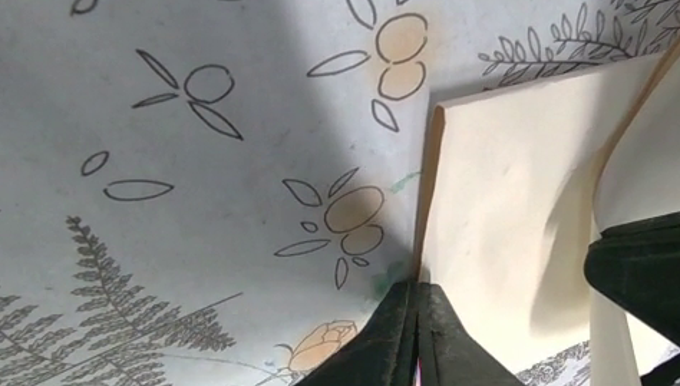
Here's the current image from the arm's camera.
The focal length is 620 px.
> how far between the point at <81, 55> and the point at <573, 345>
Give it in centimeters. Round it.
18
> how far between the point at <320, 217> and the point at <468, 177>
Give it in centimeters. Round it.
3
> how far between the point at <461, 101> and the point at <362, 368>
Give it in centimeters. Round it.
5
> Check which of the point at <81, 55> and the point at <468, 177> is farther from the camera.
point at <468, 177>
